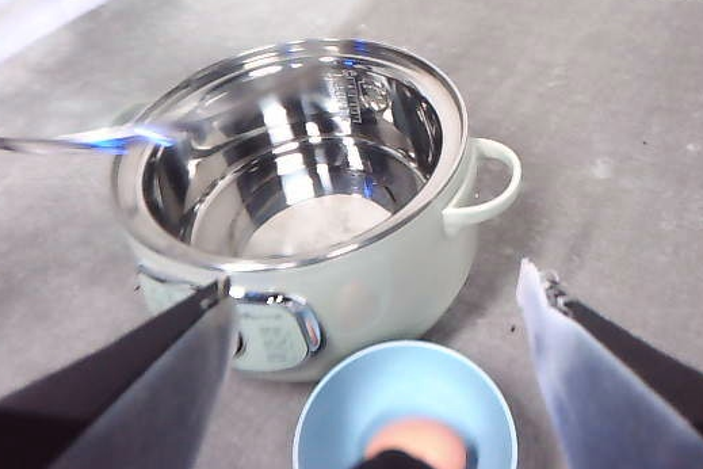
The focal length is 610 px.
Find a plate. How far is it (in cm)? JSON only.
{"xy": [325, 422], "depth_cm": 35.6}
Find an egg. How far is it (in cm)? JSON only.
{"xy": [413, 442], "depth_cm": 34.8}
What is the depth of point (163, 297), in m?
0.36
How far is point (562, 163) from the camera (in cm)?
55.2
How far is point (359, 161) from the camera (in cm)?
51.0
